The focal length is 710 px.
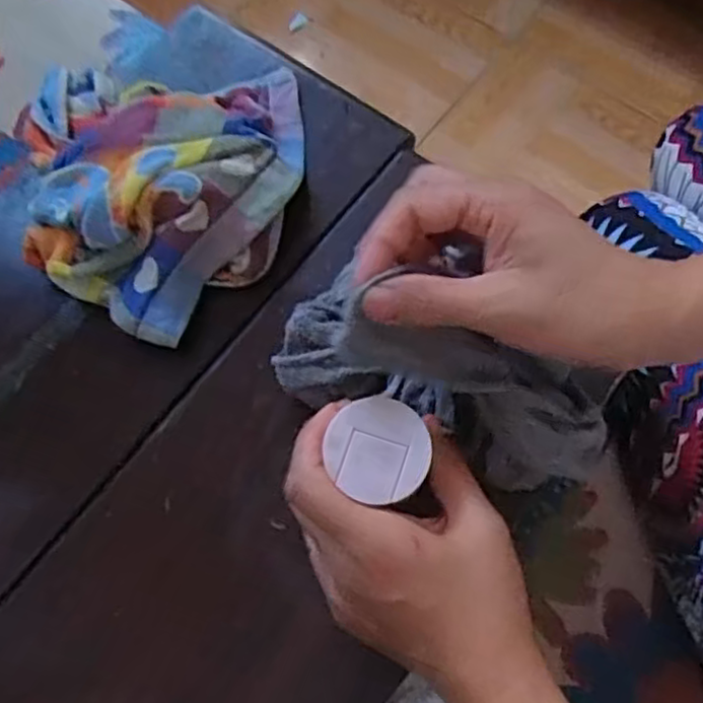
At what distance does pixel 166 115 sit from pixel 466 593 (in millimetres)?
317

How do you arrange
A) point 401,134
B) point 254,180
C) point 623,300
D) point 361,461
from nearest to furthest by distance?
point 623,300, point 361,461, point 254,180, point 401,134

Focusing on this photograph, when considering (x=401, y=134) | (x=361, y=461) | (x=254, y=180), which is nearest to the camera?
(x=361, y=461)

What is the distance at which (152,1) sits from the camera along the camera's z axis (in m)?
1.173

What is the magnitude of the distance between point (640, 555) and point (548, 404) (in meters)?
0.206

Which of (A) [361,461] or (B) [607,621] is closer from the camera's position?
(A) [361,461]

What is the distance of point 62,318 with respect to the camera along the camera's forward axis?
0.442 meters

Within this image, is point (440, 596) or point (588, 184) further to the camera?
point (588, 184)

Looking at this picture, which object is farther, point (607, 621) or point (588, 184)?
point (588, 184)

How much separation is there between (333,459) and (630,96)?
0.929 metres

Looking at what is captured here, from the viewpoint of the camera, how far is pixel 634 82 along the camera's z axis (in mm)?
1045

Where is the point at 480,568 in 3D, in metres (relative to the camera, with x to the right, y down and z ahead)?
(0.057, 0.096, 0.310)

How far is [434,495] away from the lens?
33.7cm

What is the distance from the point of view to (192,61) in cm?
50.7

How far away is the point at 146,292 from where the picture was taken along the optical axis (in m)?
0.417

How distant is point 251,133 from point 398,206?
169mm

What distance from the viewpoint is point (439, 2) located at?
110.0 centimetres

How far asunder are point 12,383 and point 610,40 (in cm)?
98.6

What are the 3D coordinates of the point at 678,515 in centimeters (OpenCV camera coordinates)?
(21.6, 10.9, 45.9)

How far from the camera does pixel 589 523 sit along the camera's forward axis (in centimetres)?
48.8

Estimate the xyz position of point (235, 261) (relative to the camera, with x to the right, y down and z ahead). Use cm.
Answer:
(-7.0, -5.4, 43.1)

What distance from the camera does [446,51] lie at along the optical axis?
1.076 m

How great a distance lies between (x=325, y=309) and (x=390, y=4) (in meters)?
0.895
